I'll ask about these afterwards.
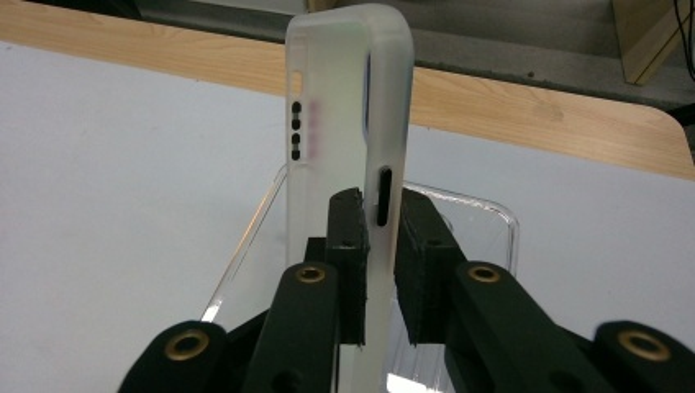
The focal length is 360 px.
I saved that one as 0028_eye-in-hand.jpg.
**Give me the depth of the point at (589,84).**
48.2 inches

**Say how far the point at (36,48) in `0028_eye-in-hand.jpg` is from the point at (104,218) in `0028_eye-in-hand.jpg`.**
11.3 inches

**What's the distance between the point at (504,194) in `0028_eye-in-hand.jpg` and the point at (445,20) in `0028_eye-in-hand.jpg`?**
57.5 inches

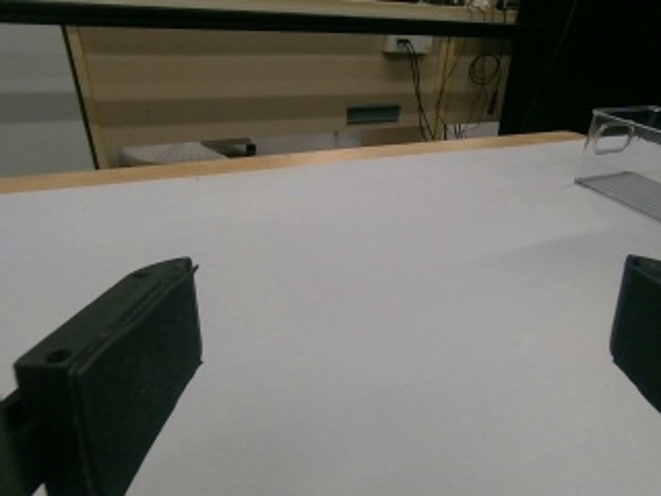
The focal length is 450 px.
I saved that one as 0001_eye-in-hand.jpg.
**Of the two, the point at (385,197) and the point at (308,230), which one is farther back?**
the point at (385,197)

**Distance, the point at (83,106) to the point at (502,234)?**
49.5 inches

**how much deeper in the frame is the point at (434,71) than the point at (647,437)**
55.4 inches

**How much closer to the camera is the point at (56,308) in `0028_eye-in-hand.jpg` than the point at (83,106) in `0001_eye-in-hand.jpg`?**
41.1 inches

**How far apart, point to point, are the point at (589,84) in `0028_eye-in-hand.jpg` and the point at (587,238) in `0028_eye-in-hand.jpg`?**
51.1 inches

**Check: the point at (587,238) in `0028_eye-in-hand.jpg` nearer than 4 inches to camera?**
no

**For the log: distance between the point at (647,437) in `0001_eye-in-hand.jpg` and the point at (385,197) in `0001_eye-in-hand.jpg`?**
10.3 inches

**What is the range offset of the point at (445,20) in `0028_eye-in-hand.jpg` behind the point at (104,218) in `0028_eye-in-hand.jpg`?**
48.5 inches

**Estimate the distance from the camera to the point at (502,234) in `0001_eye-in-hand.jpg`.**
13.5 inches

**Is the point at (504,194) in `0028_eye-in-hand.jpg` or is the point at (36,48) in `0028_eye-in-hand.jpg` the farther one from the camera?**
the point at (36,48) in `0028_eye-in-hand.jpg`

